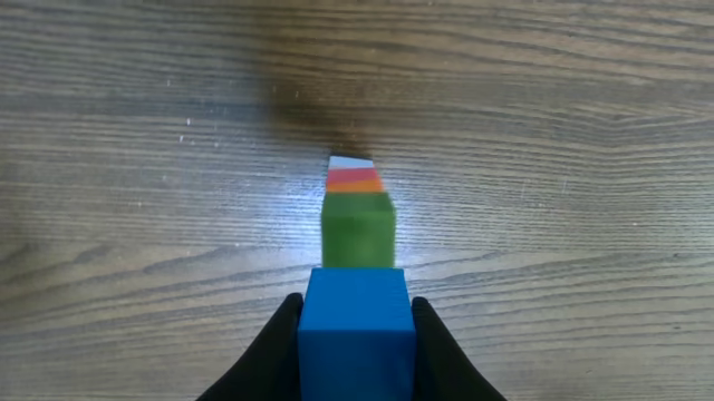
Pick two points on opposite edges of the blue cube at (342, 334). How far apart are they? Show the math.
True size ≈ 2.5 cm
Endpoints: (298, 334), (415, 334)
Size in pixels = 415 - 298 = 117 px
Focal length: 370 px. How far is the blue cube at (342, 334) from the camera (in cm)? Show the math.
Distance = focal length * true size / size in pixels = 370 * 2.5 / 117 = 7.9 cm
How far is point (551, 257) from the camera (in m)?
0.247
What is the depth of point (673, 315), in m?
0.264
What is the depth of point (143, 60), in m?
0.204
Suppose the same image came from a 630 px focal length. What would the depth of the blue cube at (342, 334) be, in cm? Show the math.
Distance = focal length * true size / size in pixels = 630 * 2.5 / 117 = 13.5 cm
